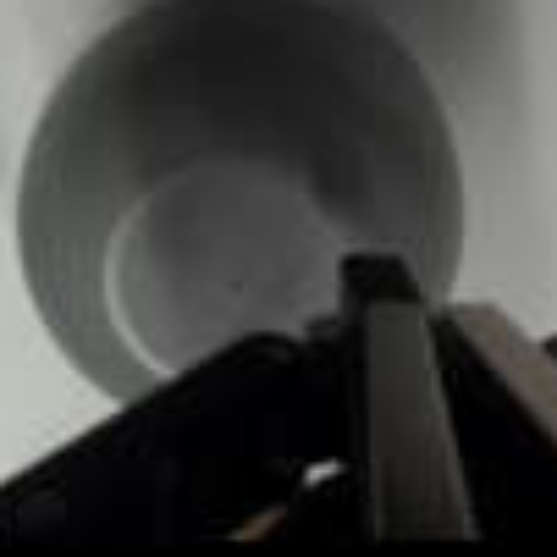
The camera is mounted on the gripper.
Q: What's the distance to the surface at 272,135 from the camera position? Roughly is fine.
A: 196 millimetres.
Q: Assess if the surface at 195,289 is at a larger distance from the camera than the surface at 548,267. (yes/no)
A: No.
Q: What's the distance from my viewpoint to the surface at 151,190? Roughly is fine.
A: 197 millimetres.
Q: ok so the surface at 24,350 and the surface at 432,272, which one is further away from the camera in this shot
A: The surface at 24,350.
